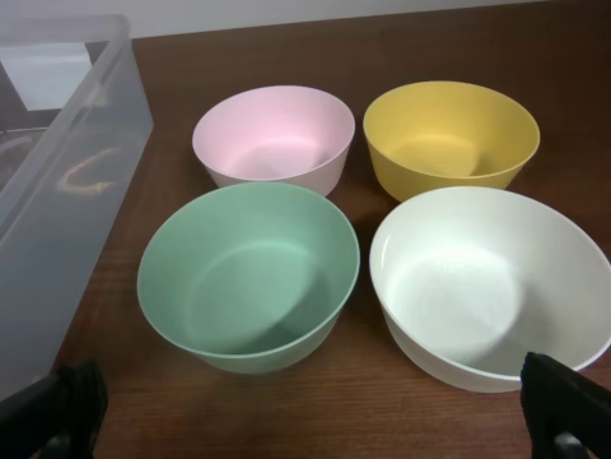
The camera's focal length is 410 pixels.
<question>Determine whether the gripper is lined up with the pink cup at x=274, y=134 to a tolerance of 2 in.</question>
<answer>Yes</answer>
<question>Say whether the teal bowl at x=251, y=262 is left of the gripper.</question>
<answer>Yes</answer>
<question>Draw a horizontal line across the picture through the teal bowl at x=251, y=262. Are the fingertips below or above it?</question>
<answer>Below</answer>
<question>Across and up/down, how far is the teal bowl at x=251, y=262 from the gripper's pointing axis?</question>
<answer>Left: 1.4 in, then down: 2.5 in</answer>
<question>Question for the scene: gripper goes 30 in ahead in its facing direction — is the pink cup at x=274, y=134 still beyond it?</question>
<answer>No</answer>
